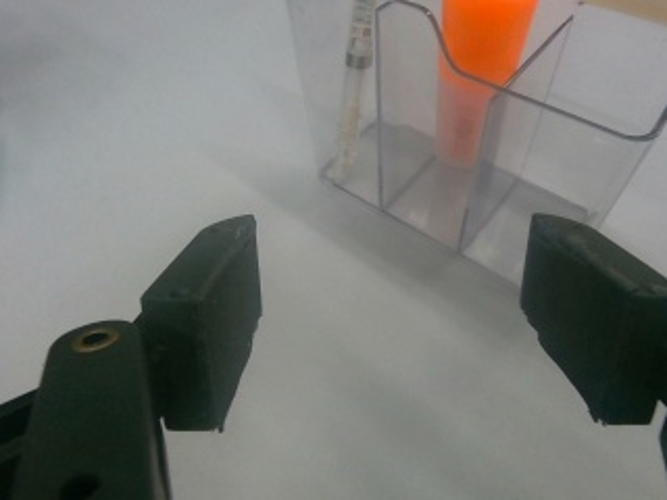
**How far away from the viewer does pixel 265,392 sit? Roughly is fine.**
17 cm.

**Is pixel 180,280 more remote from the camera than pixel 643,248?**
No.

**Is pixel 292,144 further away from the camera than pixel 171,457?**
Yes.

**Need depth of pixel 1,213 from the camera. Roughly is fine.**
23 cm.

